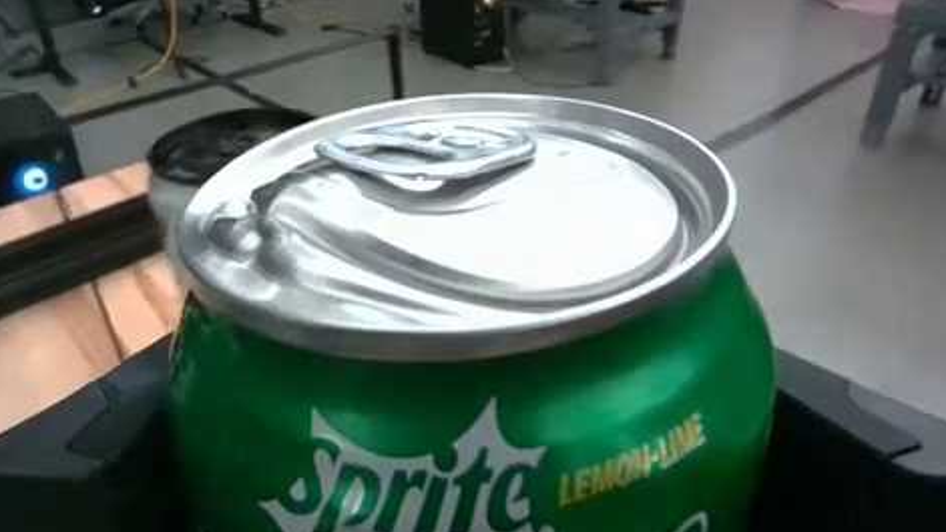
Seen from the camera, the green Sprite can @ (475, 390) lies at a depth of 5.7cm.
